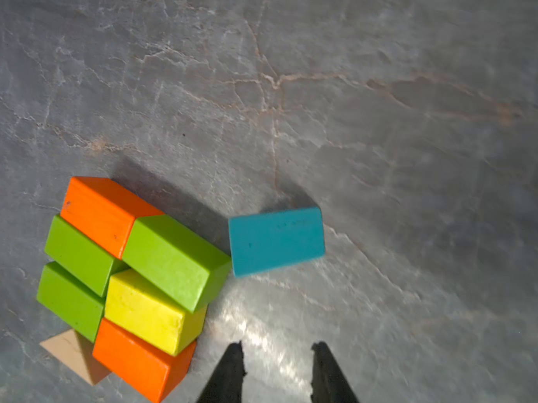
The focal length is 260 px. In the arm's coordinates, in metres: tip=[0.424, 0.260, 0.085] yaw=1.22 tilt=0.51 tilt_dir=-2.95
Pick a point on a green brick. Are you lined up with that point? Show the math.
Green brick: pixel (178, 263)
Where the gripper would land: (307, 294)
Gap right in the image: about -0.072 m
Gap up in the image: about 0.019 m
Image right, in the arm's axes = (cos(yaw), sin(yaw)) = (cos(1.22), sin(1.22)) = (0.344, 0.939)
Image up, in the arm's axes = (-sin(yaw), cos(yaw)) = (-0.939, 0.344)
Move = gap right * image right + gap up * image up = -0.072 * (0.344, 0.939) + 0.019 * (-0.939, 0.344) = (-0.043, -0.061) m
Goal = tip + move = (0.424, 0.260) + (-0.043, -0.061) = (0.381, 0.199) m
Distance to move = sqrt((-0.043)^2 + (-0.061)^2) = 0.075 m
Lined up (within 0.02 m)? 0.075 >= 0.02, so no
